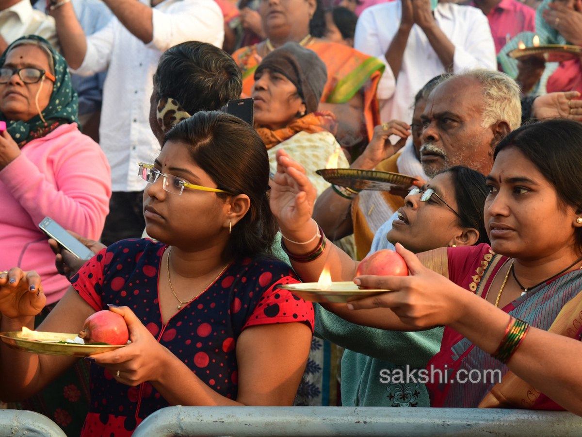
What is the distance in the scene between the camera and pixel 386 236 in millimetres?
5434

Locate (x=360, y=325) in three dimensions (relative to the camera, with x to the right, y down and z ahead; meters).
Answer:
(0.22, 0.34, 3.97)

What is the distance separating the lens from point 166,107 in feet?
16.6

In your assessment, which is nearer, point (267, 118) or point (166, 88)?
point (166, 88)

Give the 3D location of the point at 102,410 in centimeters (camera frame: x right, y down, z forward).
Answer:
(-54, 54, 357)

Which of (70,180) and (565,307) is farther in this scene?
(70,180)

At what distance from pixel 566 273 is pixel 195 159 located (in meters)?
1.13

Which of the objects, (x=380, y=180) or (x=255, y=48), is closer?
(x=380, y=180)

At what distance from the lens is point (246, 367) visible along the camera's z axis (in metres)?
3.37

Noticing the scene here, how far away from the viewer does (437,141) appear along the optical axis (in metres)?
6.13

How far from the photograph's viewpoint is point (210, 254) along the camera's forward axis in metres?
3.85

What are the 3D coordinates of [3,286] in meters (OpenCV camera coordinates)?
(-0.74, 0.18, 3.24)

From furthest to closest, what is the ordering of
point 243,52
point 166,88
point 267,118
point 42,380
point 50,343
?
point 243,52, point 267,118, point 166,88, point 42,380, point 50,343

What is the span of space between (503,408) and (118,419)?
3.78 ft

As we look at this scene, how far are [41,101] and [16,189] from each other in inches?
36.5

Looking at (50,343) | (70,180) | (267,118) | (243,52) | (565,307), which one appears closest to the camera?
(50,343)

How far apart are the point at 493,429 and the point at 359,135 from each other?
594 cm

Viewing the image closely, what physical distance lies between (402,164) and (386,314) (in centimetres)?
348

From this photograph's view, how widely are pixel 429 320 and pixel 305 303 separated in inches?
37.2

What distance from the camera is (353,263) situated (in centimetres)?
388

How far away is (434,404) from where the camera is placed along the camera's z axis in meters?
3.70

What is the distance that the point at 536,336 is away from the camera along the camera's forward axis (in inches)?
102

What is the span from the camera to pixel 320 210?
6.82 metres
